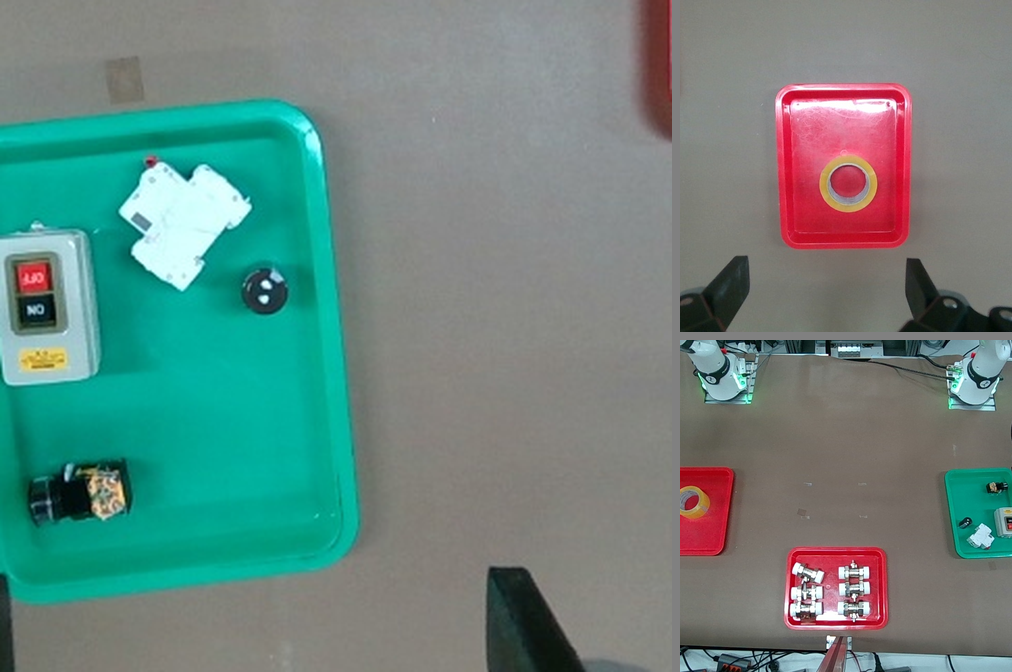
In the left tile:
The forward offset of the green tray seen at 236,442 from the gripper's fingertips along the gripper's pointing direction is 0.42m.
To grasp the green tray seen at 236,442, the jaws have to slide left.
